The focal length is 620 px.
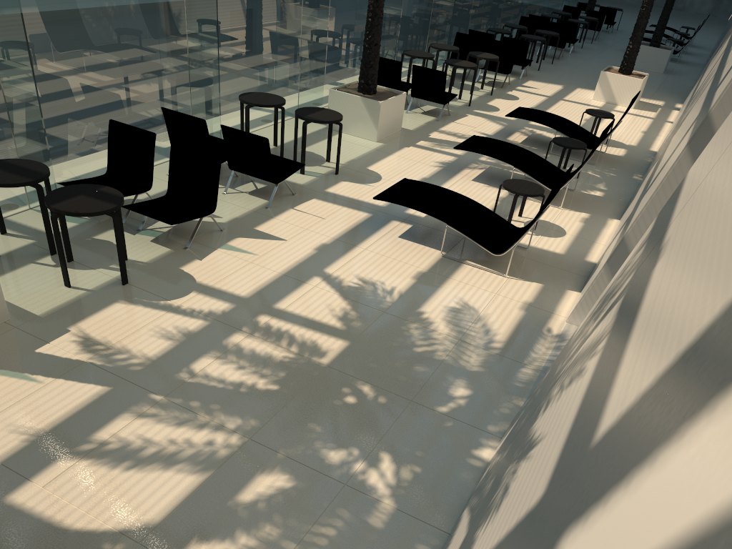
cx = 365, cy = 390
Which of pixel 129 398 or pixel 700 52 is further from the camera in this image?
pixel 700 52

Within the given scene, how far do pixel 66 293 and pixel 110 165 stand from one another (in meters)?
2.42

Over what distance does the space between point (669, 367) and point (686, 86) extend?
2094 cm

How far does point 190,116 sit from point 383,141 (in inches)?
155

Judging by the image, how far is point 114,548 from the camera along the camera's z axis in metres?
3.77

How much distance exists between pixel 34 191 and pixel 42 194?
1.14 m

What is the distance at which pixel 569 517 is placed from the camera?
138 centimetres

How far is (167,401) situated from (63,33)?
4.71 meters

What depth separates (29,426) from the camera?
448 cm

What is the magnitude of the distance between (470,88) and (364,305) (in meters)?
10.7

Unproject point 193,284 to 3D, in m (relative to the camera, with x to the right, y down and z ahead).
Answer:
(-1.74, -1.07, 6.29)

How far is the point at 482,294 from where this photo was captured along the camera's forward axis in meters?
6.82

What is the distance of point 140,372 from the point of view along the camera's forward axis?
5.11 metres

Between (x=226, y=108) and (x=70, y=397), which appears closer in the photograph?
(x=70, y=397)

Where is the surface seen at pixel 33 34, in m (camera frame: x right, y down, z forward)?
(-3.45, -3.69, 6.46)

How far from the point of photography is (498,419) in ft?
16.9

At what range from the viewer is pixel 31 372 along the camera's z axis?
495 centimetres

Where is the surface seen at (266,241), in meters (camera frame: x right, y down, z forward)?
(-1.16, -1.73, 7.23)

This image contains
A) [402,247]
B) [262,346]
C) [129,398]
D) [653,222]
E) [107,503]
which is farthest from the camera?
[402,247]

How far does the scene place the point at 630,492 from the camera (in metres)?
1.08

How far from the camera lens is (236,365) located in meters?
5.32

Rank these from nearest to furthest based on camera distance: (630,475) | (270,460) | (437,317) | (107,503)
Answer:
(630,475) < (107,503) < (270,460) < (437,317)

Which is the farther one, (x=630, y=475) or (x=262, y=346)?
(x=262, y=346)
